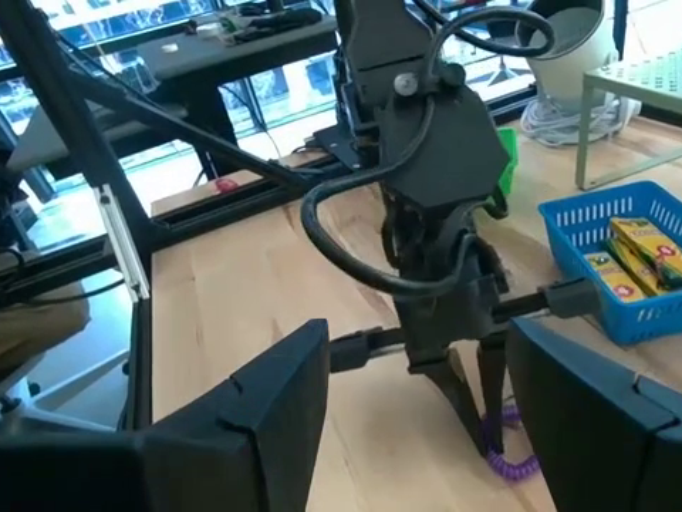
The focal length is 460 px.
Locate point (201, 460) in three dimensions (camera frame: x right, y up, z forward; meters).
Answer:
(-0.013, -0.020, 0.046)

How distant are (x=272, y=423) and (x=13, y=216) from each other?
62.41 inches

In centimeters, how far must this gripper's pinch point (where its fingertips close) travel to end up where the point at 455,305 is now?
15.2

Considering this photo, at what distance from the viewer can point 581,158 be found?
506 millimetres

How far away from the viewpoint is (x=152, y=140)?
3.451 feet

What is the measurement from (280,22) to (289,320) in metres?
0.95

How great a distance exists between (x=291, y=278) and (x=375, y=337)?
0.658 feet

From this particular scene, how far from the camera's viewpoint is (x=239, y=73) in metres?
1.10

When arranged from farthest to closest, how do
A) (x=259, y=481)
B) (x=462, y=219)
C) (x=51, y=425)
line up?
(x=51, y=425) > (x=462, y=219) > (x=259, y=481)

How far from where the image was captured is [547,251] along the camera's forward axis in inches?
17.87

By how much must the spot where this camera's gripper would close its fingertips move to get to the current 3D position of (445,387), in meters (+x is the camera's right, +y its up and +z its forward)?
(0.050, -0.070, 0.198)

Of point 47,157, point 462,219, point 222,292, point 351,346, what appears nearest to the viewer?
point 462,219

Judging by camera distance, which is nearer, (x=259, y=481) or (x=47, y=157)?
(x=259, y=481)

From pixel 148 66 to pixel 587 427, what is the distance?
1.31 metres

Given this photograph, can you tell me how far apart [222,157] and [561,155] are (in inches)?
18.27

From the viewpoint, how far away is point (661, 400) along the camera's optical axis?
2.45 inches

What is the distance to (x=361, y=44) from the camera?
26.3 centimetres

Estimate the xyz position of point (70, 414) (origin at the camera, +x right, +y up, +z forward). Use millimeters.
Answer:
(-820, -483, 1474)

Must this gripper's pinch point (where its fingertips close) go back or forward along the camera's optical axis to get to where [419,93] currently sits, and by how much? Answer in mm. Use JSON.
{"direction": "forward", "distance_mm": 131}

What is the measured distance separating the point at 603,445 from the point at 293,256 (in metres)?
0.50

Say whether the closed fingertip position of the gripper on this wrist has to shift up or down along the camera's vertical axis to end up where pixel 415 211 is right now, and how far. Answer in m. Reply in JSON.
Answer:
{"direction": "up", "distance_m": 0.042}

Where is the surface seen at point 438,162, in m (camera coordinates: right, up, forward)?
(0.050, 0.048, 0.232)

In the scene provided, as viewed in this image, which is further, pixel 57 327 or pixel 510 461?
pixel 57 327

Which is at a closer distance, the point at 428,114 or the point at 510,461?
the point at 428,114

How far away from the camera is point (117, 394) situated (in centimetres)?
150.7

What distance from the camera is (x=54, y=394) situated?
56.23 inches

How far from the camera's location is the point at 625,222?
0.40 m
